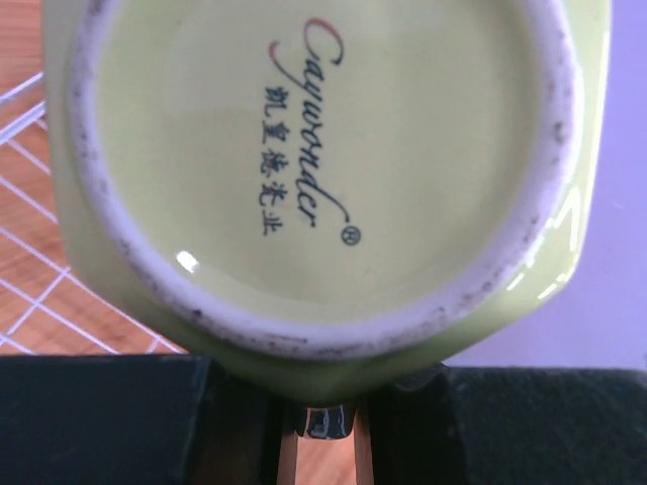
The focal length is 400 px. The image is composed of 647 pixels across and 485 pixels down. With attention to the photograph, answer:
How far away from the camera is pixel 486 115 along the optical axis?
6.1 cm

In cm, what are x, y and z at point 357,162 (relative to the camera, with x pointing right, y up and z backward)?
(0.4, 1.3, -6.1)

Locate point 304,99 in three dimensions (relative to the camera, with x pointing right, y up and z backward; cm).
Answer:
(-0.4, 2.3, -6.1)

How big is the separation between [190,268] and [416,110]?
0.140 feet

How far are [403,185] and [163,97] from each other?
0.040 metres

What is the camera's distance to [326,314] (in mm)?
61

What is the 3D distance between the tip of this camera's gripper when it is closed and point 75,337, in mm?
267

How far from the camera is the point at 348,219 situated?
62 millimetres

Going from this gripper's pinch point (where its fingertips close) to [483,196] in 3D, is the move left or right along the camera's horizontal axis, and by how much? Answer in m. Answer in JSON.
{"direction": "right", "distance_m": 0.025}

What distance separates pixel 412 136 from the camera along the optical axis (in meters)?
0.061

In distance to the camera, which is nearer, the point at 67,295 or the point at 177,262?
the point at 177,262

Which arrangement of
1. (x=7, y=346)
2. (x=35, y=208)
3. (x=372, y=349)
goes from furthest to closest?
(x=35, y=208) > (x=7, y=346) > (x=372, y=349)

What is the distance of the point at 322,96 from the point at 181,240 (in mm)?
32

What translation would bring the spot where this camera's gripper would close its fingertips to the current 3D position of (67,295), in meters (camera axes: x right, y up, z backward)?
(-0.212, -0.022, -0.167)

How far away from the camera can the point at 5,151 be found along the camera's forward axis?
30.6cm

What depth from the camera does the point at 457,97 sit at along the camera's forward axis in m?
0.061

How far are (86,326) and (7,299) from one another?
5.7 centimetres

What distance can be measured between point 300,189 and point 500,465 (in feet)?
0.145

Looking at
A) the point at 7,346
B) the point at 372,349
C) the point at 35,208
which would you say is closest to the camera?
the point at 372,349

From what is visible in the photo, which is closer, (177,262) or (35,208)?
(177,262)

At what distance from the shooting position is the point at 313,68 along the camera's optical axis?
0.061 metres

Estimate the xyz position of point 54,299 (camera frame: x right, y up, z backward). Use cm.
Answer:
(-21.8, -4.2, -30.8)

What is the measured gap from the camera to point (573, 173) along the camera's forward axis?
5.9 centimetres

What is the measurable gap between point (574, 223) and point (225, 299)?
55 mm

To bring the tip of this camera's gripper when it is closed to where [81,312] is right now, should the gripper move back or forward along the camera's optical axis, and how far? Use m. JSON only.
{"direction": "forward", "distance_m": 0.171}

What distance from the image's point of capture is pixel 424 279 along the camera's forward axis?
6.1 cm
